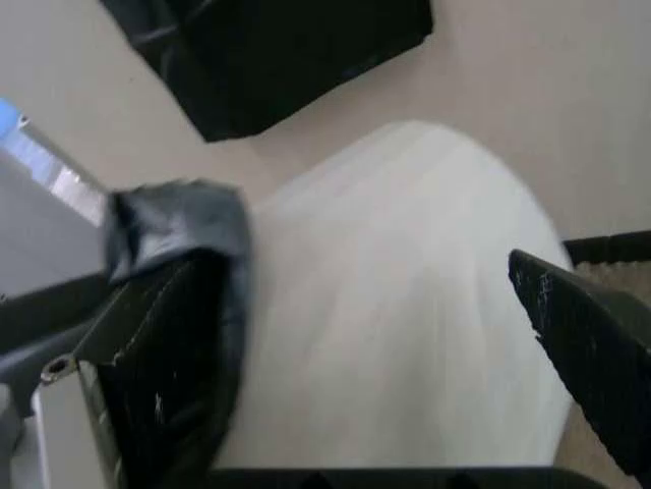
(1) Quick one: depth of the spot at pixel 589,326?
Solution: 8.2 cm
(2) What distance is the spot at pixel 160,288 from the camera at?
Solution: 8.8 cm
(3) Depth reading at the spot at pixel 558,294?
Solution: 9.3 cm
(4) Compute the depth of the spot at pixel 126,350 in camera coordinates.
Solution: 7.0 cm
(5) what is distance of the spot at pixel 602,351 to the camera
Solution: 7.8 cm
